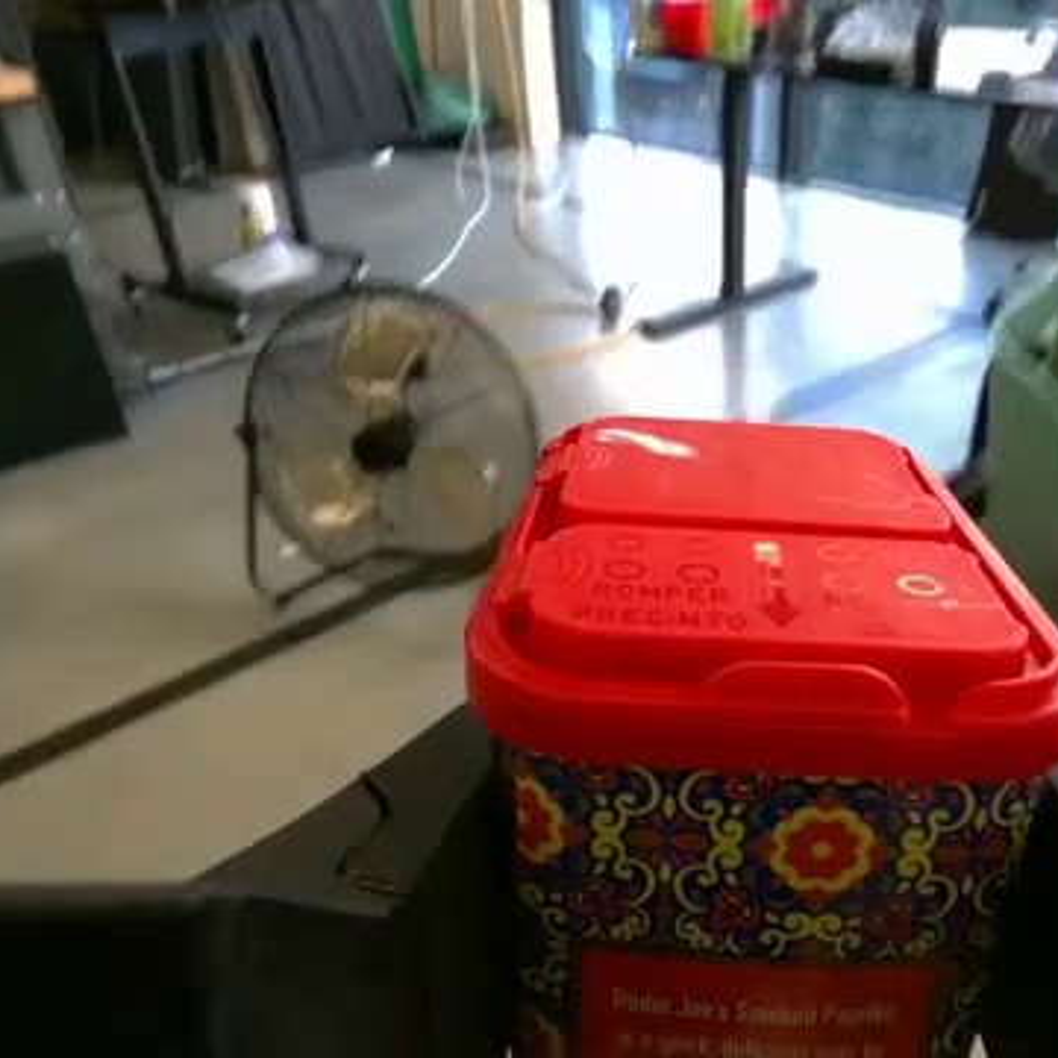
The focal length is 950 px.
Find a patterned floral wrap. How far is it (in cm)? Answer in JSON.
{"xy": [821, 844], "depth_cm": 7.0}
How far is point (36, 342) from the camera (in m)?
2.276
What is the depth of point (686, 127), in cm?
433.5
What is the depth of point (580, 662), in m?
0.069
